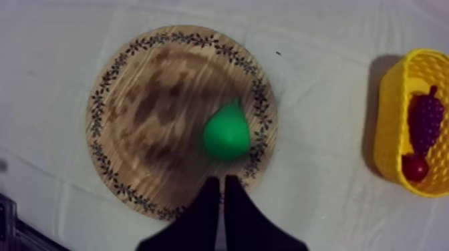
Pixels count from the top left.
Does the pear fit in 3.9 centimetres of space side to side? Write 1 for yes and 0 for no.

0

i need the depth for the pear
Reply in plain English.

From where the picture was taken, the pear is about 32.8 centimetres away.

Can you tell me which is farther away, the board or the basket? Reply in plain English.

Of the board and the basket, the one with the larger depth is the board.

